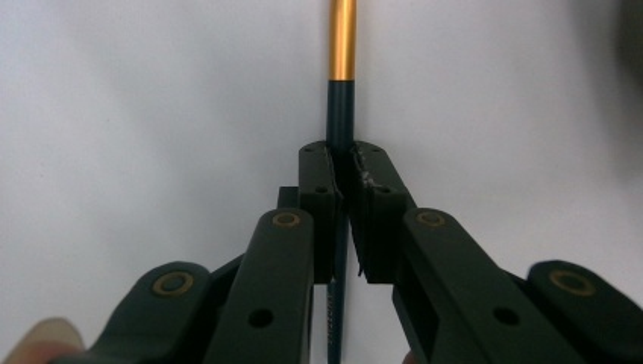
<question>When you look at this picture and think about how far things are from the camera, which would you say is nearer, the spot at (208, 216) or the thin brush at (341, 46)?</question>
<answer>the thin brush at (341, 46)</answer>
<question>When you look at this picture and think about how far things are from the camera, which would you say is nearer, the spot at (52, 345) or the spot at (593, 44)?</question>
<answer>the spot at (593, 44)</answer>
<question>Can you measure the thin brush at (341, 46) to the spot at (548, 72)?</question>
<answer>0.063 m</answer>
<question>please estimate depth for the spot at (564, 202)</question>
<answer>0.111 m</answer>
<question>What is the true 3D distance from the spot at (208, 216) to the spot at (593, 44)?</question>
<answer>0.131 m</answer>
